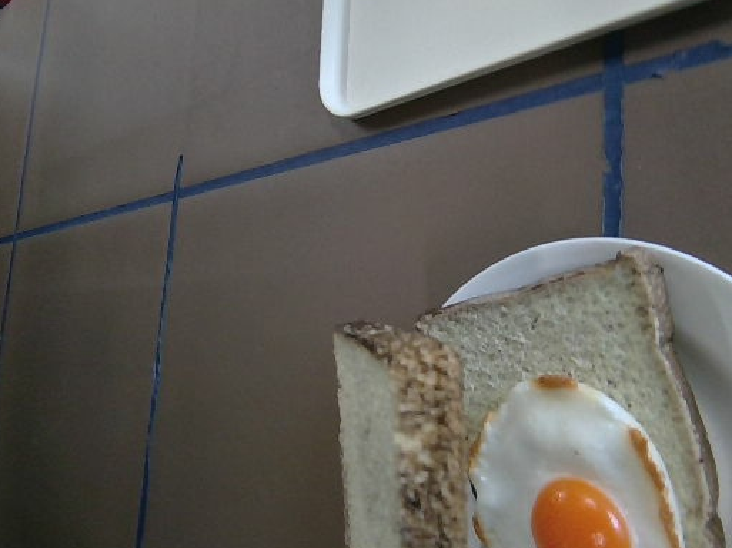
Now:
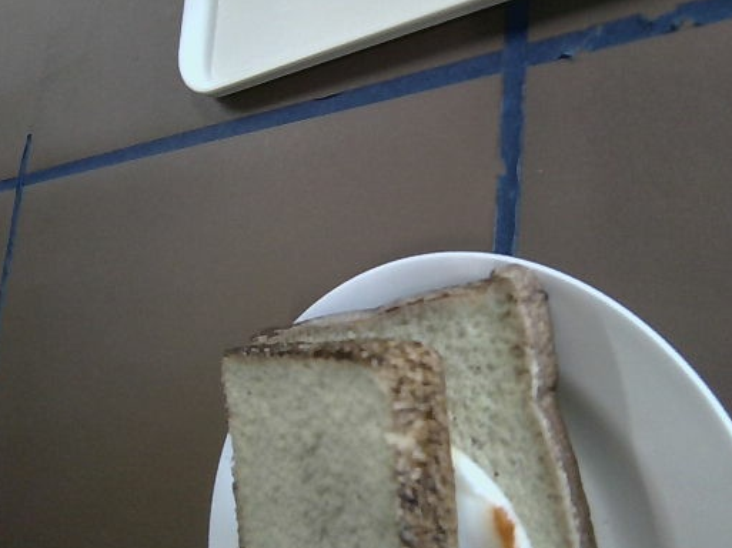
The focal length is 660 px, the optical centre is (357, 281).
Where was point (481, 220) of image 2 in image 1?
[591, 208]
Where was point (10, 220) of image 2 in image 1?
[169, 228]
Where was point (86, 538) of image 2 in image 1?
[259, 483]
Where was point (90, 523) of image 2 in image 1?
[262, 470]
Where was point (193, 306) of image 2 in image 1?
[342, 290]
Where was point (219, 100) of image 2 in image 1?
[355, 121]
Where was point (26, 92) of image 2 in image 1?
[175, 119]
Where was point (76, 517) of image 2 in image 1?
[249, 466]
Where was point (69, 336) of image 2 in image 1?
[231, 321]
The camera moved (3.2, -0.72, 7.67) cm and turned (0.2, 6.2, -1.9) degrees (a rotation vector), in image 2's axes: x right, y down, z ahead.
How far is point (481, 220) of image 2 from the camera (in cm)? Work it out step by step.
In image 1: (591, 208)
Lens distortion: small
Without the rotation = (591, 208) rotated by (-0.2, -6.2, 1.9) degrees = (515, 219)
Parallax in x = 515 - 481 = 34 px
Pixels from centre = 515 - 357 = 158 px
Depth = (focal length * move right - pixels from centre * move ahead) / parallax = (660 * 3.2 - 158 * 7.67) / 34 = (2112 - 1211.86) / 34 = 900.14 / 34 = 26.5 cm
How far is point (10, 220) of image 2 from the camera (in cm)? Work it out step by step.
In image 1: (169, 228)
Lens distortion: small
Without the rotation = (169, 228) rotated by (-0.2, -6.2, 1.9) degrees = (91, 221)
Parallax in x = 91 - 10 = 81 px
Pixels from centre = 91 - 357 = -266 px
Depth = (focal length * move right - pixels from centre * move ahead) / parallax = (660 * 3.2 - (-266) * 7.67) / 81 = (2112 - (-2040.22)) / 81 = 4152.22 / 81 = 51.3 cm
